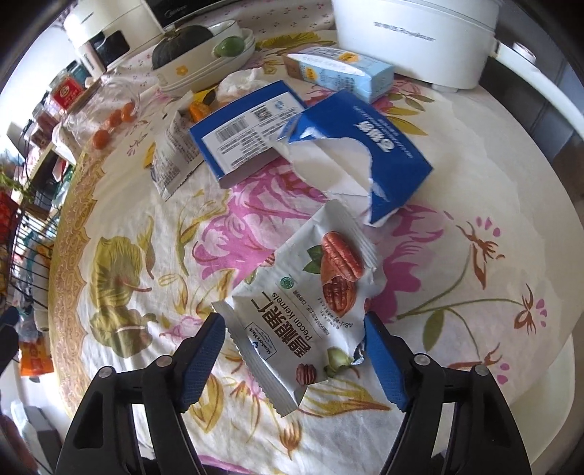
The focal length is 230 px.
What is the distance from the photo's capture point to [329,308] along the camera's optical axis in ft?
0.360

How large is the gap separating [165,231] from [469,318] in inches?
9.46

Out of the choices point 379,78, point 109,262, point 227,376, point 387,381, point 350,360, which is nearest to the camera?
point 387,381

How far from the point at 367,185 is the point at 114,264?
242 mm

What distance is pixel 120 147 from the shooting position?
0.818 feet

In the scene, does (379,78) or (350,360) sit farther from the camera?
(379,78)

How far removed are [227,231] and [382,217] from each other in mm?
107

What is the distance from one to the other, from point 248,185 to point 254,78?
0.127 meters

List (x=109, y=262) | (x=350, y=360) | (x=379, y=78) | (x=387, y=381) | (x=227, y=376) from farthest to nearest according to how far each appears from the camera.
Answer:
1. (x=109, y=262)
2. (x=379, y=78)
3. (x=227, y=376)
4. (x=350, y=360)
5. (x=387, y=381)

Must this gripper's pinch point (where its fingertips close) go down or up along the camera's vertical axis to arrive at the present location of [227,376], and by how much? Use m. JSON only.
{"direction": "down", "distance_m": 0.041}

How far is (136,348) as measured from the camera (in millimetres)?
145

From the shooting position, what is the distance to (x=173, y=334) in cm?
14.3

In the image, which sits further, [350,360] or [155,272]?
[155,272]

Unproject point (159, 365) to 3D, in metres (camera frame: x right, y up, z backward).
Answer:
(-0.050, -0.041, -0.066)

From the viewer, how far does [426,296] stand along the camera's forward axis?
11.7cm

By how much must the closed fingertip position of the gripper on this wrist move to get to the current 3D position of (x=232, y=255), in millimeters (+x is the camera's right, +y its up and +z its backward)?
(-44, 37, -24)

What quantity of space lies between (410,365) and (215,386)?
0.401 ft

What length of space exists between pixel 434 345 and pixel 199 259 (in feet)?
0.559

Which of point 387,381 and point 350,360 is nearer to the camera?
point 387,381

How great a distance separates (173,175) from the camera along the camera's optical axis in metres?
0.181

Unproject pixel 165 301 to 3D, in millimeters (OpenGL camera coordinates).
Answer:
(-100, -35, -153)

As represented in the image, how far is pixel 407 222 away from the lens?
0.134 meters

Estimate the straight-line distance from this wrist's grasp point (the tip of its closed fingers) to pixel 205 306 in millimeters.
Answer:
64

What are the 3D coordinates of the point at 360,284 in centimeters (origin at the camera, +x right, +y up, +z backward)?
(3.4, -1.4, -11.0)

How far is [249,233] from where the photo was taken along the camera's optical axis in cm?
15.4

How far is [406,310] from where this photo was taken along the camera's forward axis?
11.7 cm

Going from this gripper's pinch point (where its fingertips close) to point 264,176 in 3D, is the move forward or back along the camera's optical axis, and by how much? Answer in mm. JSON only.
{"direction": "forward", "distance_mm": 35}
